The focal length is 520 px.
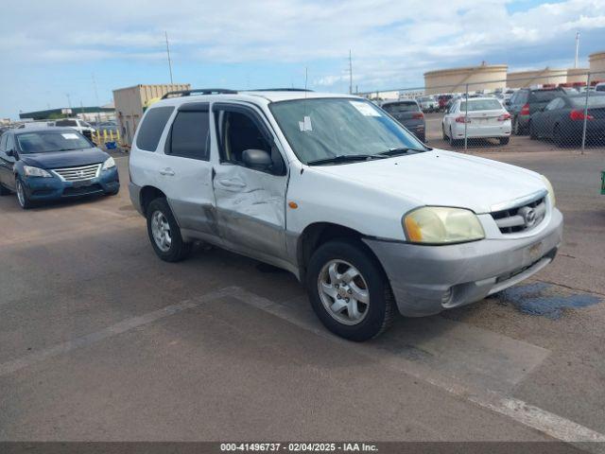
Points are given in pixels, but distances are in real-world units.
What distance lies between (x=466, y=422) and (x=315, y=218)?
1.77m

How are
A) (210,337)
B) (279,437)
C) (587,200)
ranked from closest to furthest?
(279,437)
(210,337)
(587,200)

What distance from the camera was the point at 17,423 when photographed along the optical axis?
324cm

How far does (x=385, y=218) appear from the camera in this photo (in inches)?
140

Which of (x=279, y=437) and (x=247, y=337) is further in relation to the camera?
(x=247, y=337)

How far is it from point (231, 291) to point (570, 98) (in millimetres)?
13992

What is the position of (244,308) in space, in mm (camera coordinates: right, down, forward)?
(-542, 762, 4844)

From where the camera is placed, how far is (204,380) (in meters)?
3.62

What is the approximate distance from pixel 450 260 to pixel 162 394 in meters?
2.11

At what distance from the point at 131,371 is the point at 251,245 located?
62.4 inches

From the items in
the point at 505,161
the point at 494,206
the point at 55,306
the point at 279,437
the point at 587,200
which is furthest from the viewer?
the point at 505,161

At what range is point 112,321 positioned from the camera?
4738mm

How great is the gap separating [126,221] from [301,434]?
6998 millimetres

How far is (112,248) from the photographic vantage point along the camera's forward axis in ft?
24.1

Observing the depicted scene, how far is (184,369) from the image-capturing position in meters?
3.79

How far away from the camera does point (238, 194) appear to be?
15.9 feet

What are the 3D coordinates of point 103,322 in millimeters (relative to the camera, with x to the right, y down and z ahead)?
(-1812, 865, 4730)

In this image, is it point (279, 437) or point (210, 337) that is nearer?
point (279, 437)

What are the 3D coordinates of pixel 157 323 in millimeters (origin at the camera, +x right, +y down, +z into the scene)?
(-1296, 857, 4641)

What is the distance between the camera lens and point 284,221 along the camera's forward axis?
14.3 feet

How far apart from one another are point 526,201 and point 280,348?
2.15m

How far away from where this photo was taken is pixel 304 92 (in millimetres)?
5375
